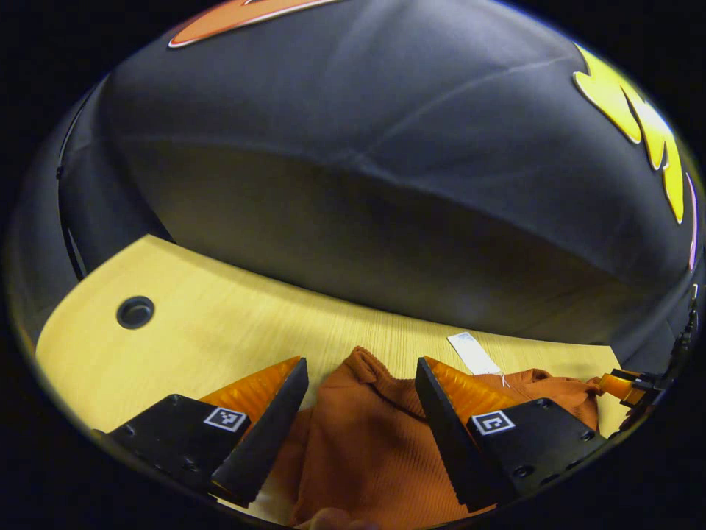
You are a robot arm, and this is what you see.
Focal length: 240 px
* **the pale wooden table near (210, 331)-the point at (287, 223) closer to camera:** The point at (287, 223)
